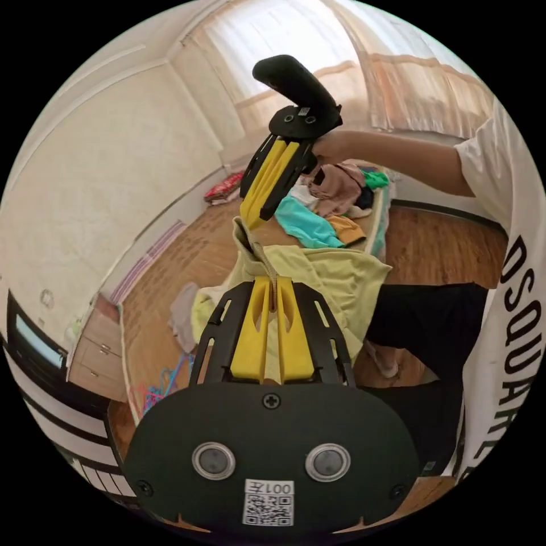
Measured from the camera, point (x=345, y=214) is 63.7 centimeters away.
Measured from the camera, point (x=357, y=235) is 55.5 centimeters away.
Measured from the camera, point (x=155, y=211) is 145.2 centimeters away.
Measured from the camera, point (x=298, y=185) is 75.4 centimeters away.
